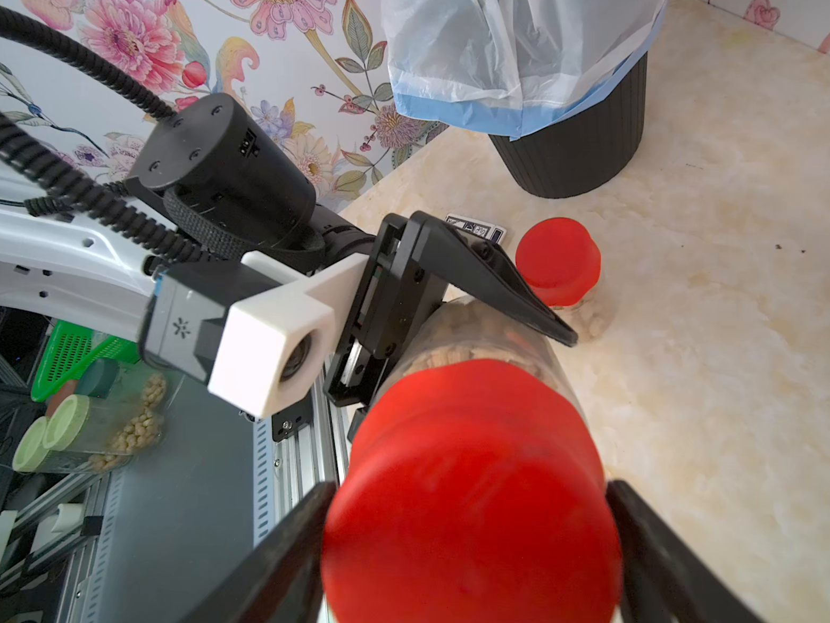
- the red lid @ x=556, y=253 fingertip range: 9 inches.
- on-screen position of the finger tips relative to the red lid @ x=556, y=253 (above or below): Below.
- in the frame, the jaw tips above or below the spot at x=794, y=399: Below.
